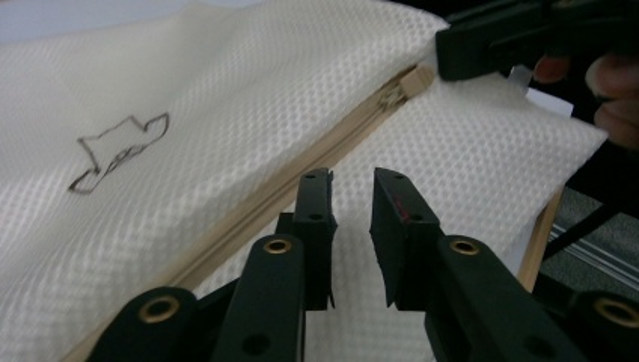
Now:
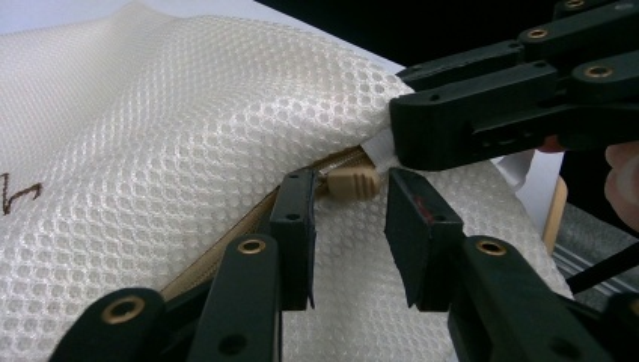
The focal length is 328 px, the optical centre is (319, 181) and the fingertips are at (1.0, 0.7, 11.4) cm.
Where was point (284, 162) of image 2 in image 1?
[358, 89]
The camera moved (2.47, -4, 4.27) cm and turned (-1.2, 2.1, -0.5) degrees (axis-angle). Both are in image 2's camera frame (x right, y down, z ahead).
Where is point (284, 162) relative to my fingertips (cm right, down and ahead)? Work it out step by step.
Match in image 1: (358, 89)
Lens distortion: small
Without the rotation = (358, 89) rotated by (1.2, -2.1, 0.5) degrees = (347, 82)
Shift in y = 82 - 162 = -80 px
Pixels from centre = 82 - 181 = -99 px
Depth = (focal length * move down - pixels from centre * move ahead) / shift = (328 * (-4) - (-99) * 4.27) / (-80) = (-1312 - (-422.73)) / (-80) = -889.27 / (-80) = 11.1 cm
Right of the camera = (x - centre x) * depth / focal length = (284 - 319) * 11.1 / 328 = -1.2 cm
Down from the camera = (y - centre y) * depth / focal length = (162 - 181) * 11.1 / 328 = -0.6 cm
Offset = (right, down, depth) - fingertips = (-1.2, -0.6, 11.1) - (1.0, 0.7, 11.4) = (-2.2, -1.3, -0.3) cm
Between the fingers? maybe
